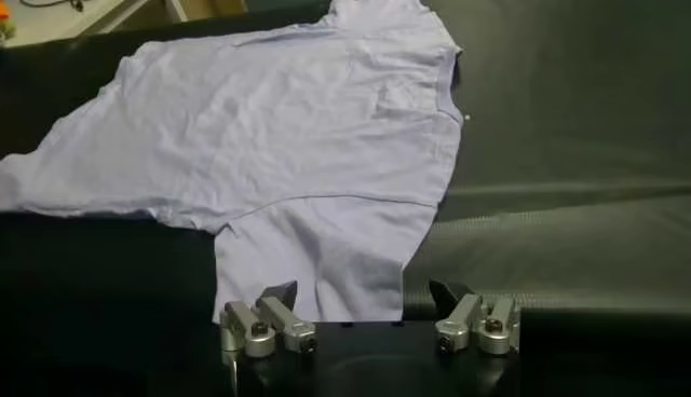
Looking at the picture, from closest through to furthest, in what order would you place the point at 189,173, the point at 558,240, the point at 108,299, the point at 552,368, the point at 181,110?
the point at 552,368, the point at 558,240, the point at 108,299, the point at 189,173, the point at 181,110

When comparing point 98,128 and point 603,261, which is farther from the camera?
point 98,128

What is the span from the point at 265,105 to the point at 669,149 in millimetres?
418

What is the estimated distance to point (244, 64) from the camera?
54.3 centimetres

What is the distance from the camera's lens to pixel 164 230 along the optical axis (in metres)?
0.344

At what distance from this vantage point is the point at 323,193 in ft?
1.106

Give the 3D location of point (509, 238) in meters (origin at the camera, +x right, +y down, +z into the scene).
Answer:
(0.124, 0.026, 0.273)

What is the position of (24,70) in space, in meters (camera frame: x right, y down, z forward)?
(-0.646, -0.267, 0.704)

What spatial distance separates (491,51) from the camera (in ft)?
1.468

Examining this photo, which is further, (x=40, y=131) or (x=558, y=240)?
(x=40, y=131)

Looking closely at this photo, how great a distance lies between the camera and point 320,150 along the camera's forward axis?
379mm

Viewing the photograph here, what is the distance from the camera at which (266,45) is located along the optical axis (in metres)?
0.574

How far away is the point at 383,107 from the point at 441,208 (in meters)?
0.161

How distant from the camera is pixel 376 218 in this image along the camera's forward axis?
0.306 meters

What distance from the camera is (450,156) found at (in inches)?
13.37

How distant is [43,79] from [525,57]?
32.15 inches

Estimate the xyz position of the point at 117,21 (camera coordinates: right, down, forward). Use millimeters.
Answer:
(-644, -512, 982)

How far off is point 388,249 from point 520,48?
33.6 cm

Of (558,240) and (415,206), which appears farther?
(415,206)

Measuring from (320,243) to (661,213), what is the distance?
0.856 feet

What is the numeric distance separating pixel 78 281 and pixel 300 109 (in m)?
0.289

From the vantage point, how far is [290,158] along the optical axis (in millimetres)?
379

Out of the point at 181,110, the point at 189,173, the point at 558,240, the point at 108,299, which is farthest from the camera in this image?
the point at 181,110
